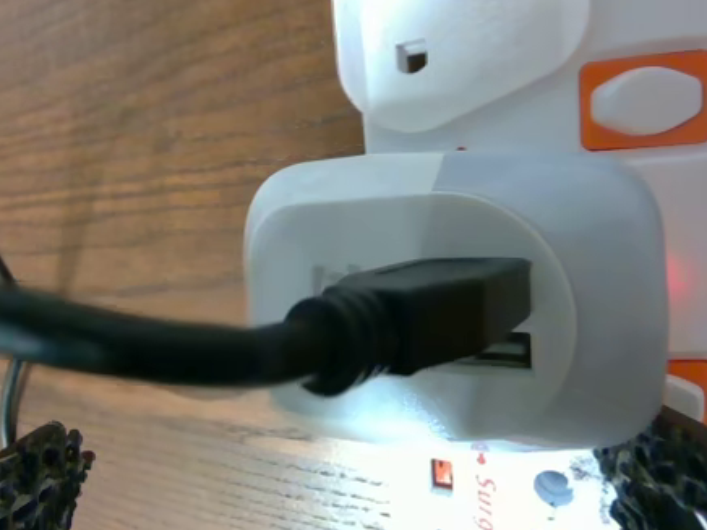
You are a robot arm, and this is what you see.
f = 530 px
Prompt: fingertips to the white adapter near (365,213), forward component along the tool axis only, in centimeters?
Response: 0.5 centimeters.

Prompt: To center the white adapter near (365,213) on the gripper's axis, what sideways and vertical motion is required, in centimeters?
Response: 0.7 centimeters to the right, then 4.4 centimeters up.

